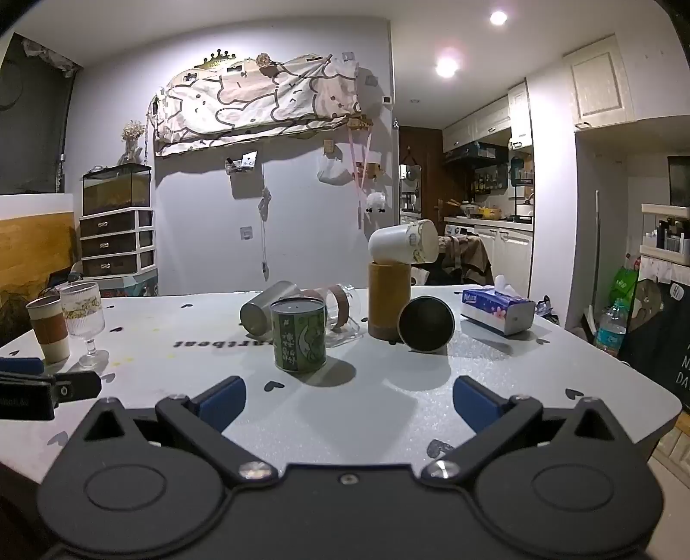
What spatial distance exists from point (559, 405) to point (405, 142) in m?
3.399

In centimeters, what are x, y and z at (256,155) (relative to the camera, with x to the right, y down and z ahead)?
(-40.1, -60.7, 121.4)

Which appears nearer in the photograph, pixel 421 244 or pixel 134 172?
pixel 421 244

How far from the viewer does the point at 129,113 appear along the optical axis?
1062 mm

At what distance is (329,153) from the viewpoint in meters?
1.243

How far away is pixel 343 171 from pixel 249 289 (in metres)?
0.649

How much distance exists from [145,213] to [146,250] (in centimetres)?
16.3

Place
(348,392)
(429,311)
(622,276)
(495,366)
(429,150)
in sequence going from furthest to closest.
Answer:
(429,150)
(622,276)
(429,311)
(495,366)
(348,392)

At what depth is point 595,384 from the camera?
0.312m

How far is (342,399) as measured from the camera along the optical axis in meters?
0.333

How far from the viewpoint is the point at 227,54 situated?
41.64 inches

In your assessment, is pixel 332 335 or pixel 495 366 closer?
pixel 495 366

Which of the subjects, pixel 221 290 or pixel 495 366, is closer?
pixel 495 366

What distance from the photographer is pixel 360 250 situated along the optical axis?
4.479 ft

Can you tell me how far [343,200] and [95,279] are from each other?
3.661 ft

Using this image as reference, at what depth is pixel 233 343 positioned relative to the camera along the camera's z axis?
1.570 ft

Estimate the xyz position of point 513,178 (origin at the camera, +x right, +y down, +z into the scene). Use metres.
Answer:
(1.493, -1.123, 2.549)

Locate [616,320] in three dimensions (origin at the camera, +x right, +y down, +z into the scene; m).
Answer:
(1.287, 0.103, 1.173)

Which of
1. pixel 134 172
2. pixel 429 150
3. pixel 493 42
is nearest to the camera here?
pixel 134 172

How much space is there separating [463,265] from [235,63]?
1397 mm

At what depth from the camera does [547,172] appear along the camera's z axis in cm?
156.9

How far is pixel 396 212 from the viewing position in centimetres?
135.6

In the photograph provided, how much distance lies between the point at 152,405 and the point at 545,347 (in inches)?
21.45
